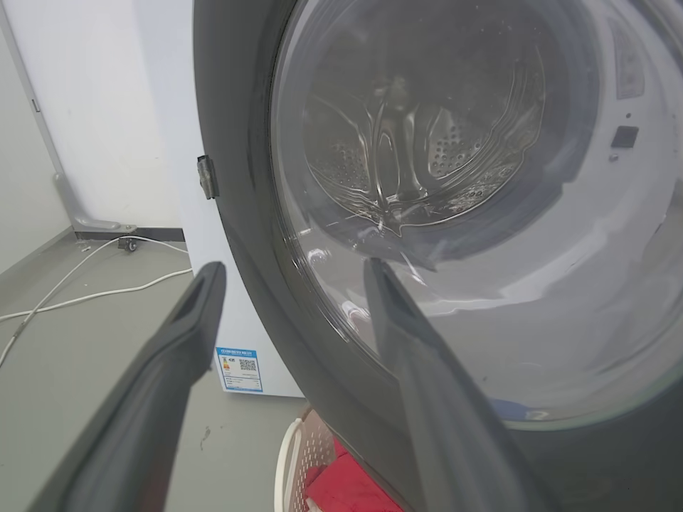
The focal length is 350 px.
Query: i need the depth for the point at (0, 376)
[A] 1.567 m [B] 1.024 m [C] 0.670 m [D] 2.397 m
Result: [C] 0.670 m
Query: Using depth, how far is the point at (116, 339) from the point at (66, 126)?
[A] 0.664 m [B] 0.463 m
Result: [A] 0.664 m
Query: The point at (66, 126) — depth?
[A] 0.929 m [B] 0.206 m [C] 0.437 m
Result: [A] 0.929 m
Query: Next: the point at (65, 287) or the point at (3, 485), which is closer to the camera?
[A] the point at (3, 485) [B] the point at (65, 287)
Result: [A] the point at (3, 485)
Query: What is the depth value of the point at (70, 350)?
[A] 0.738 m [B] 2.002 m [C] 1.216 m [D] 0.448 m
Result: [A] 0.738 m
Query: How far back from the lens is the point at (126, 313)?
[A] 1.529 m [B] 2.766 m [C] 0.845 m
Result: [C] 0.845 m
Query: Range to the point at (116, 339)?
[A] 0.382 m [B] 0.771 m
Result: [B] 0.771 m
